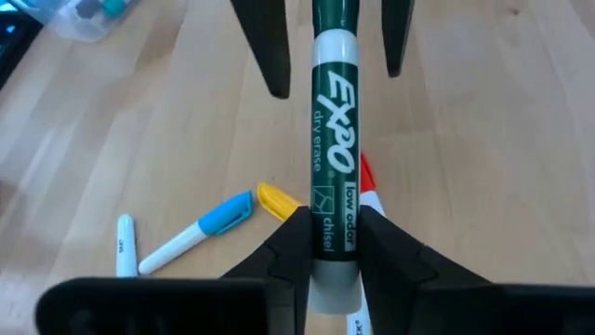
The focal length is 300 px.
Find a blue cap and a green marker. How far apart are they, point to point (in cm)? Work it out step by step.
Blue cap: pixel (232, 212), depth ≈ 18.9 cm
Green marker: pixel (336, 294), depth ≈ 9.4 cm
Gap in the image plane ≈ 5.5 cm
Depth gap = 18.9 - 9.4 = 9.5 cm
Straight-line distance = √(gap in the image plane² + depth gap²) = √(5.5² + 9.5²) = 11.0 cm
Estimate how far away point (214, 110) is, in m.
0.254
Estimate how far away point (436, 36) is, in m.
0.218
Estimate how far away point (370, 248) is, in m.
0.080
